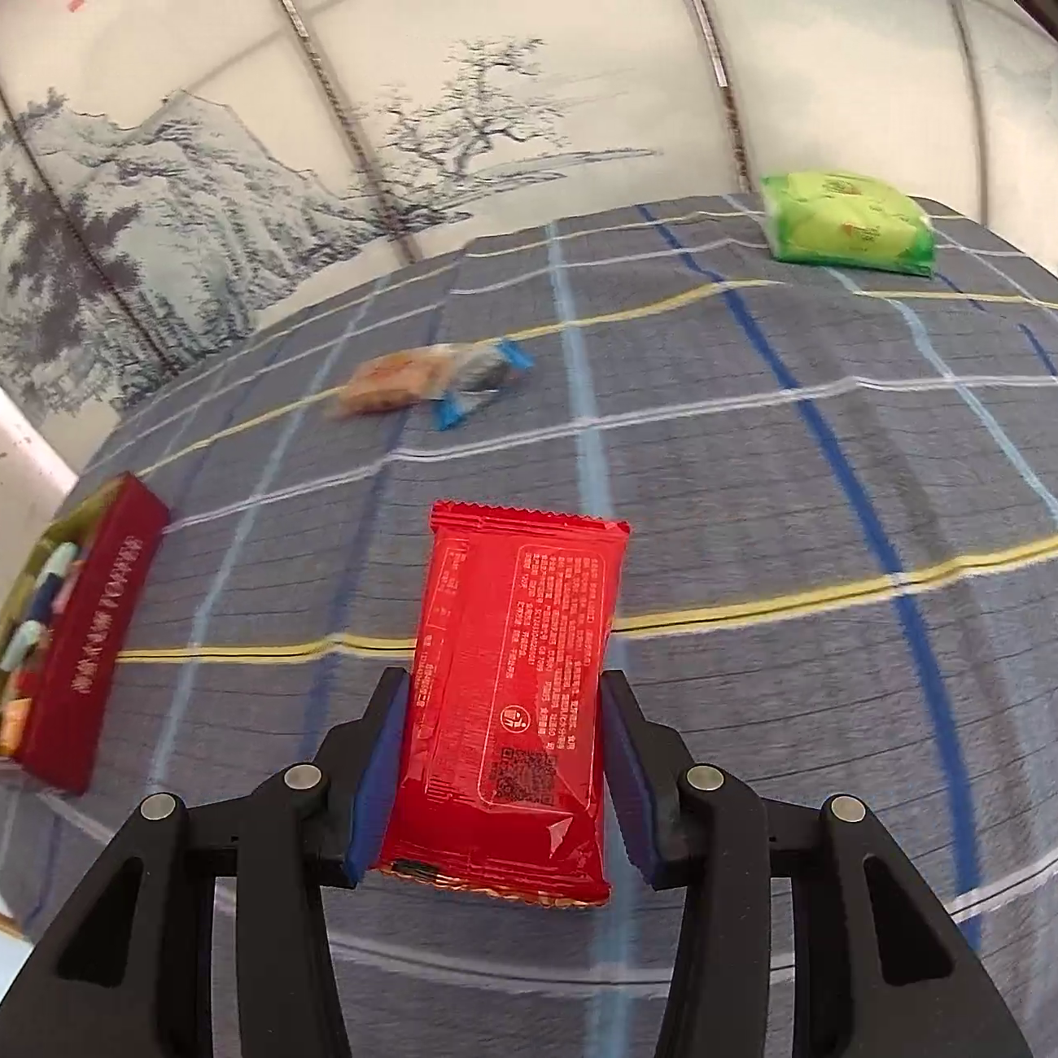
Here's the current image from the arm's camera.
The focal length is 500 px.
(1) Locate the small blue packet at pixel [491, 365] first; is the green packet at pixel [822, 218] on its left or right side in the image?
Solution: right
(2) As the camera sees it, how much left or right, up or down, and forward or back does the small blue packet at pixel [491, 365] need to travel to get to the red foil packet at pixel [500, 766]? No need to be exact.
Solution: right by 0 inches / down by 6 inches / back by 6 inches
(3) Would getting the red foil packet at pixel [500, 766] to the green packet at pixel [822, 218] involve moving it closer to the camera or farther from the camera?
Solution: farther
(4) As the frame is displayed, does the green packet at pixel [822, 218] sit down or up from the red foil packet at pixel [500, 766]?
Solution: up
